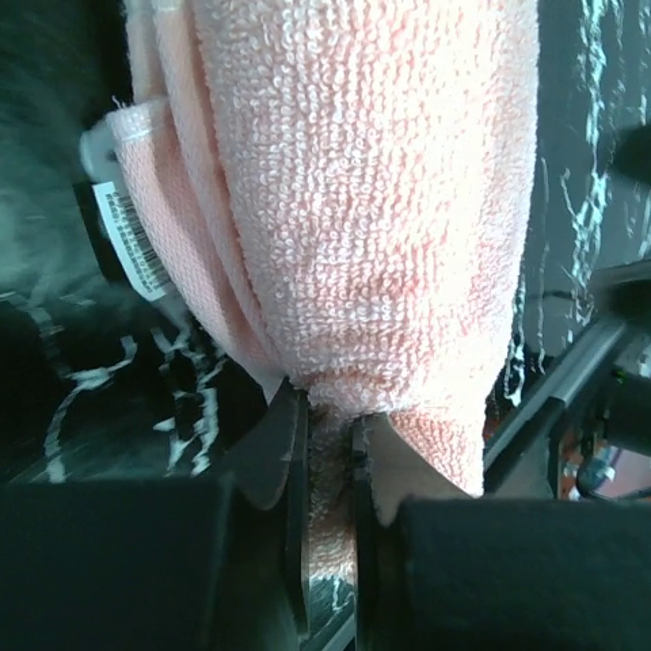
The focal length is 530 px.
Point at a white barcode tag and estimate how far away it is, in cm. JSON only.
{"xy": [139, 258], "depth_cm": 12.9}
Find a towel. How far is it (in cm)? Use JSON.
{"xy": [326, 155], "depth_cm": 9.6}
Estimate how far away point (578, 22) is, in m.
0.289
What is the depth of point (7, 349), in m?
0.112
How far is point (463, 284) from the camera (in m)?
0.114
